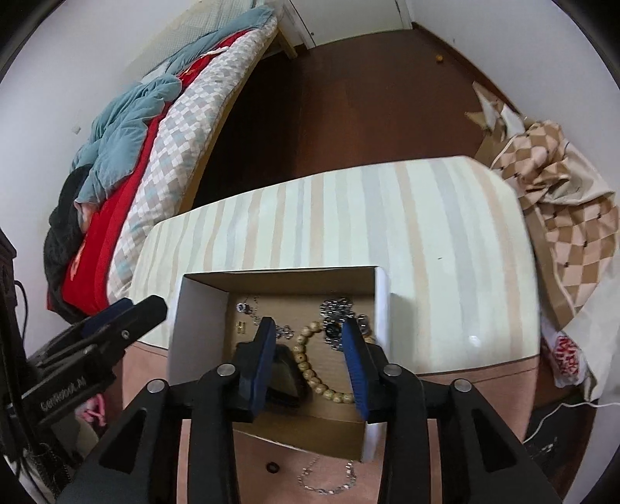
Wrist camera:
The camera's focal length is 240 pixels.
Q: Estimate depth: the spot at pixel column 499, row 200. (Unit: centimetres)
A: Around 17 centimetres.
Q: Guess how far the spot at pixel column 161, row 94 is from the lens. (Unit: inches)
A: It's 21 inches away.
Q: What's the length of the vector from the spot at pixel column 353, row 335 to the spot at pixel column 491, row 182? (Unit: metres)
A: I get 0.21 metres.
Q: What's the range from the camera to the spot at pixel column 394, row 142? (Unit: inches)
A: Its depth is about 31 inches.
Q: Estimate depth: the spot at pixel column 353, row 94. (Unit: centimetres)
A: Depth: 96 centimetres.
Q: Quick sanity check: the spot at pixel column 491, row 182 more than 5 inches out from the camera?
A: Yes.
